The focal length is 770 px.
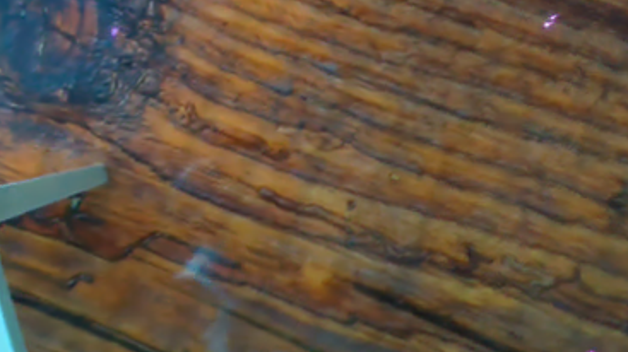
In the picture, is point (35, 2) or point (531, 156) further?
point (531, 156)

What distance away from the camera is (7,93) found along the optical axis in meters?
0.47

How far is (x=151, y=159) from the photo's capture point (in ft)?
1.59

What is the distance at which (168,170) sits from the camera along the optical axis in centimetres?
48.7

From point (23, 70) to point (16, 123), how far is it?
33mm

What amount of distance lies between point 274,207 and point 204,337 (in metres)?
0.09

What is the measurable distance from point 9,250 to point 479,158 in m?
0.31

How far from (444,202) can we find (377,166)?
0.05 metres

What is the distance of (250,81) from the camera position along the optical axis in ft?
1.61

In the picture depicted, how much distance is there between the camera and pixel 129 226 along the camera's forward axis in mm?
486

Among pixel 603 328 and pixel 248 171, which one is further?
pixel 603 328

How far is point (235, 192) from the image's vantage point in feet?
1.62

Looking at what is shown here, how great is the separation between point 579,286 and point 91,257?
0.32 m

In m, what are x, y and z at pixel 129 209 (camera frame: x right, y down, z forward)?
(-0.117, 0.021, 0.485)

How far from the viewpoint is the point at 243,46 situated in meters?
0.49

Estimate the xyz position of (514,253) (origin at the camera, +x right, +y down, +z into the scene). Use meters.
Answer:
(0.131, 0.051, 0.516)

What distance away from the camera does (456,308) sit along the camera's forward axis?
1.683ft

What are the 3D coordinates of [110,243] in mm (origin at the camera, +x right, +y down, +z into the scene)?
(-129, 43, 485)

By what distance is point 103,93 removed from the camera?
48.0 cm

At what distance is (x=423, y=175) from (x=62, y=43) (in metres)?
0.24
